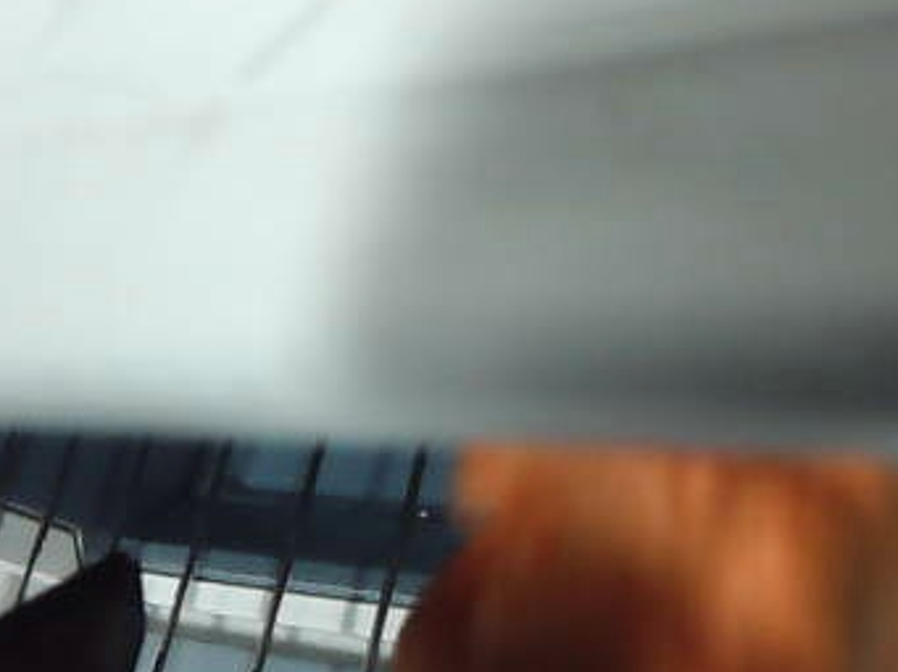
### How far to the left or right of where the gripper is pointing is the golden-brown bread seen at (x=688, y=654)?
1.1 cm to the right

